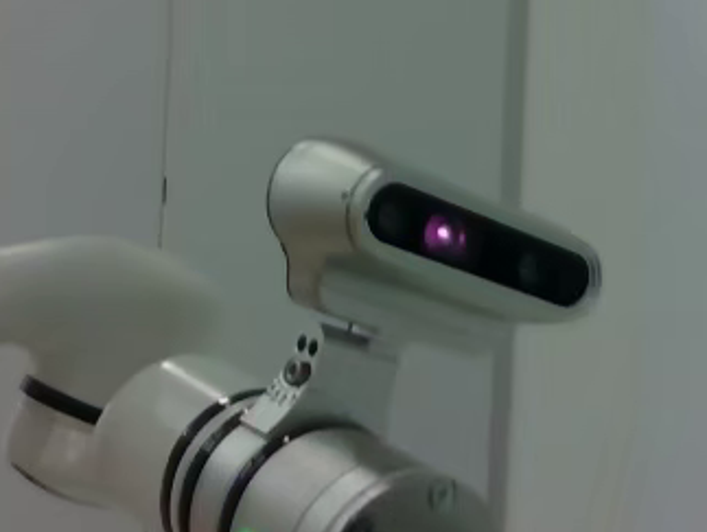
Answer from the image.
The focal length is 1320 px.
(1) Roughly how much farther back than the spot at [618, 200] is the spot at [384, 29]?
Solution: ~1.0ft.
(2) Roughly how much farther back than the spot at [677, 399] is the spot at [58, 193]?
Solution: ~1.7ft.
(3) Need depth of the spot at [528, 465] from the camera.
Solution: ~4.5ft.
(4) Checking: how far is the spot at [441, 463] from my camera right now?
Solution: ~4.8ft.
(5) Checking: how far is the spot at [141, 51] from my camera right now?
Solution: ~4.7ft.
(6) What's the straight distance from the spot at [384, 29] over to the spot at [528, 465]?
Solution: ~1.6ft.
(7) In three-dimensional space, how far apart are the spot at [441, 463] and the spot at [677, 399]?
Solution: ~1.9ft.
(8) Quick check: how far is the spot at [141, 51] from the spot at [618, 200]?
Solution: ~1.9ft.
